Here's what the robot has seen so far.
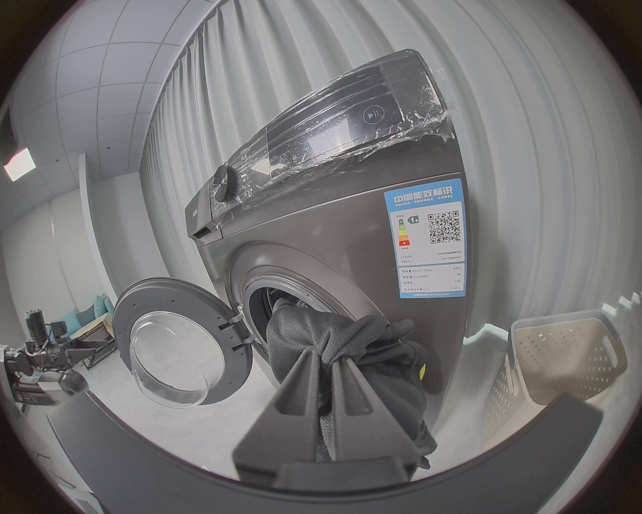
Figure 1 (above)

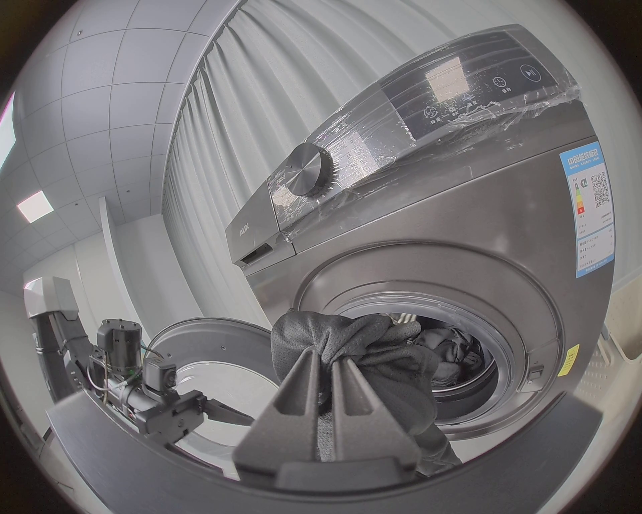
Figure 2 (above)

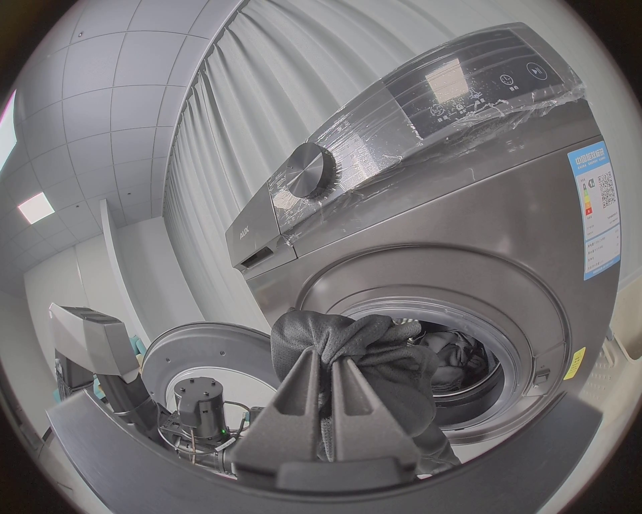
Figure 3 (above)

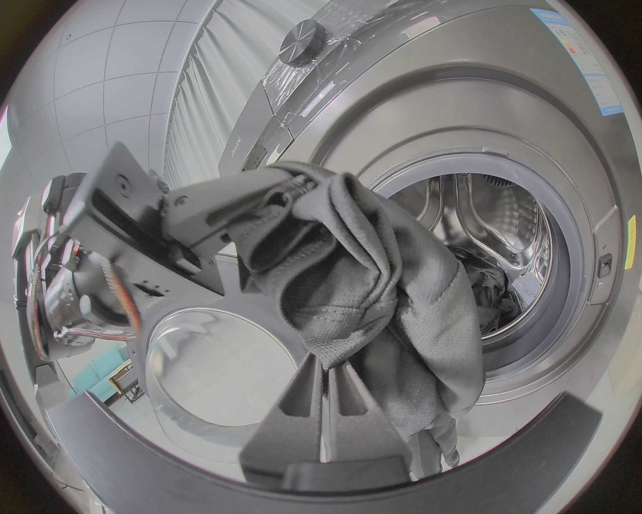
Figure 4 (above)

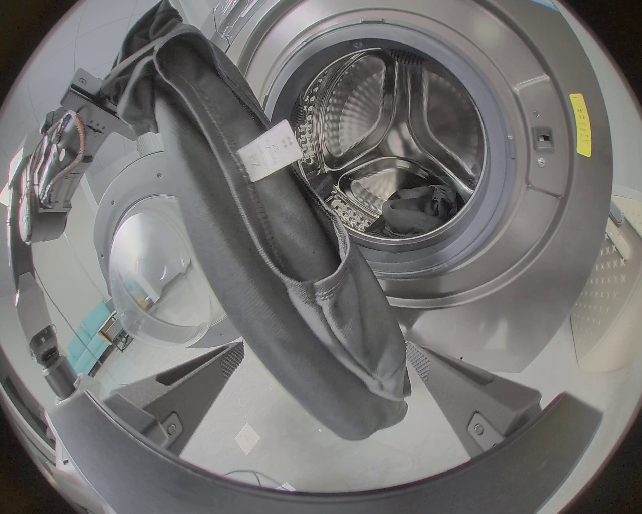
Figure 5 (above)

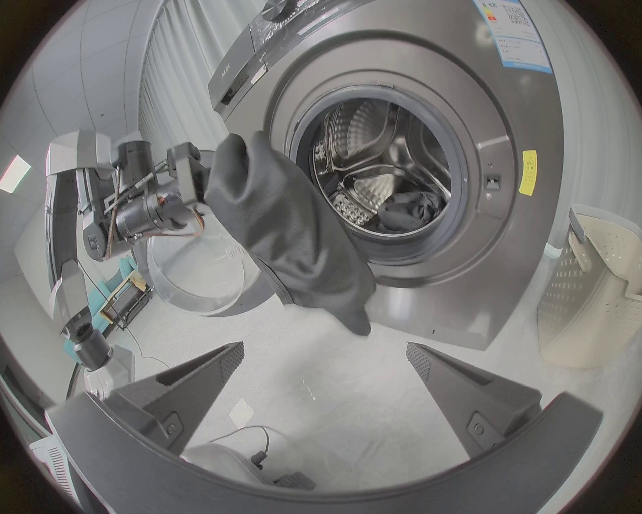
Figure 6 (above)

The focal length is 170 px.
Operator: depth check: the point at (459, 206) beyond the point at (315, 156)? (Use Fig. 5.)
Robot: No
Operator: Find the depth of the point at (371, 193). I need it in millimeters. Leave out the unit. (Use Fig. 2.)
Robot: 157
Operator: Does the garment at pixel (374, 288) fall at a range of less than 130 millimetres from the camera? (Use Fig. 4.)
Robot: Yes
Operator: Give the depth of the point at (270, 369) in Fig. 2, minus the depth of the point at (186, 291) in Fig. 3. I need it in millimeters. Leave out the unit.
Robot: -2910
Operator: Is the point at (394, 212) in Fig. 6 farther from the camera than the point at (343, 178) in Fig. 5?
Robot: No
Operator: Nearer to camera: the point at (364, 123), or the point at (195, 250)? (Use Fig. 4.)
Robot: point at (195, 250)
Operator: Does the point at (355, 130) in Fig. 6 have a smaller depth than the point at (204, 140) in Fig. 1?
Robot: Yes
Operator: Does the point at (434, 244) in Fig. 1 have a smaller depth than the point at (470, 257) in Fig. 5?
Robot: Yes
